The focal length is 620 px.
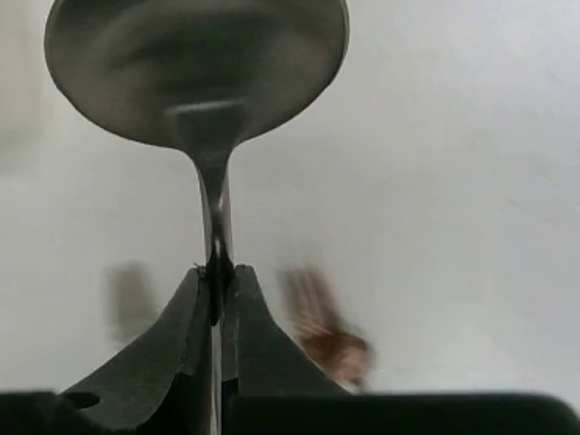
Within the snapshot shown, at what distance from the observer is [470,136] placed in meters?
0.313

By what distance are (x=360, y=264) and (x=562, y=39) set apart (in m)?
0.147

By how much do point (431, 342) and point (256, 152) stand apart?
0.138 m

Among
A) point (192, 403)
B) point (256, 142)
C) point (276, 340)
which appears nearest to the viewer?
point (192, 403)

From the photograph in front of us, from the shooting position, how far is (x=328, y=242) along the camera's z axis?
335 mm

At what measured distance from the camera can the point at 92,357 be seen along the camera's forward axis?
1.227ft

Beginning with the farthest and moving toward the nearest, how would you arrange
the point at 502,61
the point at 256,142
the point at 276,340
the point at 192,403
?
the point at 256,142
the point at 502,61
the point at 276,340
the point at 192,403

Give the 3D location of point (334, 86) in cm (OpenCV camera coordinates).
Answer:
(2.3, -6.8, 32.0)

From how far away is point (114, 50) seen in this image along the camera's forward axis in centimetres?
12.0

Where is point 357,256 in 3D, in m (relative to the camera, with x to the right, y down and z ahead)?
(0.036, 0.021, 0.334)

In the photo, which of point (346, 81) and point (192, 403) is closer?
point (192, 403)

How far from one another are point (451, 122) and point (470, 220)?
0.167 ft

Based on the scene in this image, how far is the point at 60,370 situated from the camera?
38.0 cm

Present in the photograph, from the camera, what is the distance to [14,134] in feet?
1.167

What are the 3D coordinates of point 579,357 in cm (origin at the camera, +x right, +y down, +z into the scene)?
(14.7, 7.1, 32.4)

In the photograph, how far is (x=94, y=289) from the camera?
1.197 feet

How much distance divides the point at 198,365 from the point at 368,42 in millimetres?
254

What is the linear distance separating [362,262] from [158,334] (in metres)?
0.242

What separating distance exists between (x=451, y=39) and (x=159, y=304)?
0.215 m

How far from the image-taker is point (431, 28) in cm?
30.6

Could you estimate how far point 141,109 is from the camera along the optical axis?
0.419 ft

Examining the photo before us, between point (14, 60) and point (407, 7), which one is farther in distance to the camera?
point (14, 60)

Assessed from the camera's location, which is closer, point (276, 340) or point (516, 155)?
point (276, 340)
